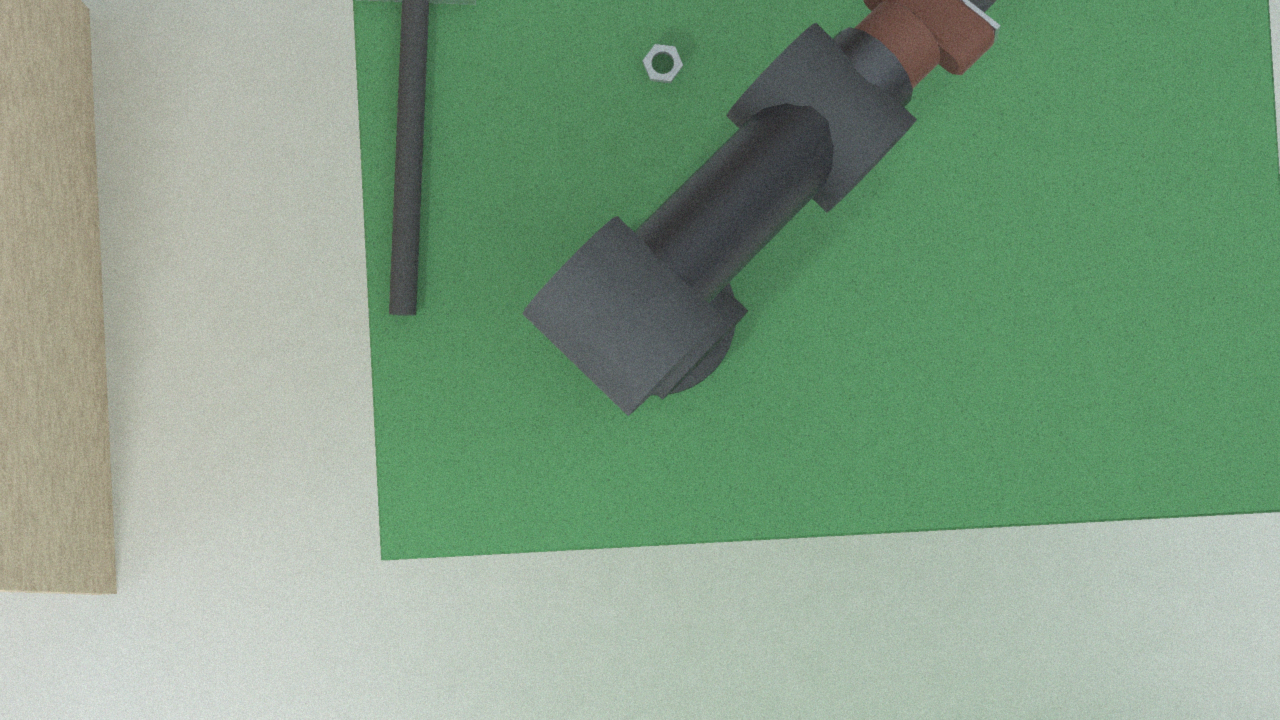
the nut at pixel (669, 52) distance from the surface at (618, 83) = 0.06 meters
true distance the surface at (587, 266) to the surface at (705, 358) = 0.50 meters
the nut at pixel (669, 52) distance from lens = 4.05 meters
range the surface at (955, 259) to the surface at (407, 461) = 0.53 meters
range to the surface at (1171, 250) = 4.05 meters
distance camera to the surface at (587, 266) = 3.53 meters
